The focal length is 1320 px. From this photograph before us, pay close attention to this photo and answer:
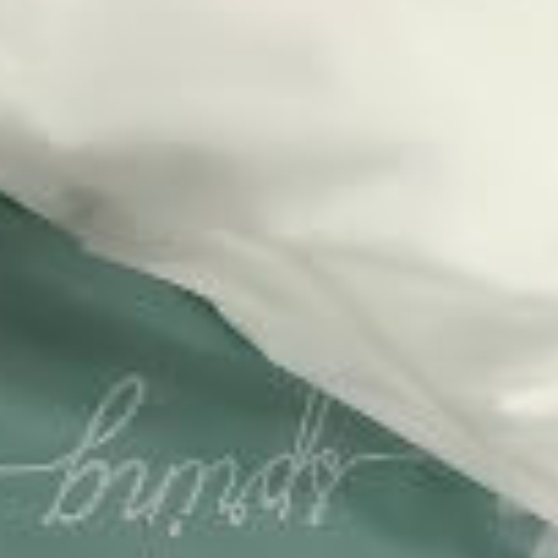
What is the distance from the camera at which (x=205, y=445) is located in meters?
0.350

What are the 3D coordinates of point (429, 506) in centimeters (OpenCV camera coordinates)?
(4.6, 6.9, 40.1)

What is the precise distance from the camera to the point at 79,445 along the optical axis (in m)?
0.325

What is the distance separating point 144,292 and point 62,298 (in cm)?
2.5

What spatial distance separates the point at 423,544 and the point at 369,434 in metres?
0.040

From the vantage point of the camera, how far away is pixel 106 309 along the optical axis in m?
0.335

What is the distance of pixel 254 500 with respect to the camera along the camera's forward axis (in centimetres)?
35.8

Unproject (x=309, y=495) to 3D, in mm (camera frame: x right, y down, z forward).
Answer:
(9, 61, 371)

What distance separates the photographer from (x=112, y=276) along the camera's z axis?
1.104 ft

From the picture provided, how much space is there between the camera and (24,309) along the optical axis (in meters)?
0.319

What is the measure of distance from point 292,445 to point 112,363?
6.4cm

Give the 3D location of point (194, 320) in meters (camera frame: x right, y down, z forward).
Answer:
(-0.023, 0.011, 0.352)

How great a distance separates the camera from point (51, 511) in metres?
0.318

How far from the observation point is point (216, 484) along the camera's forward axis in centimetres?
35.1

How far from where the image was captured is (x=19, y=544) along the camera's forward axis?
0.311 meters
